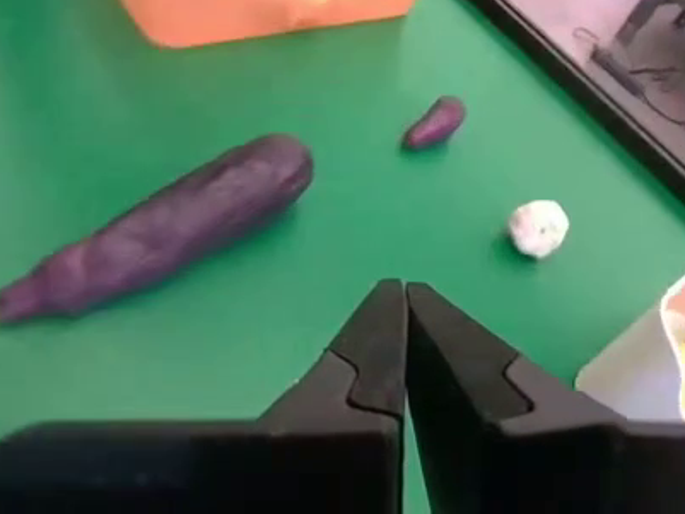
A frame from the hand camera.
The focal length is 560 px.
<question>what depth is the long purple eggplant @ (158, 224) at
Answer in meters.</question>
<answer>0.245 m</answer>
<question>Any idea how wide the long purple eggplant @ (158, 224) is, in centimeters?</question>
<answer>3.5 cm</answer>
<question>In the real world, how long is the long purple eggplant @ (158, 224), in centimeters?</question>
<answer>16.0 cm</answer>
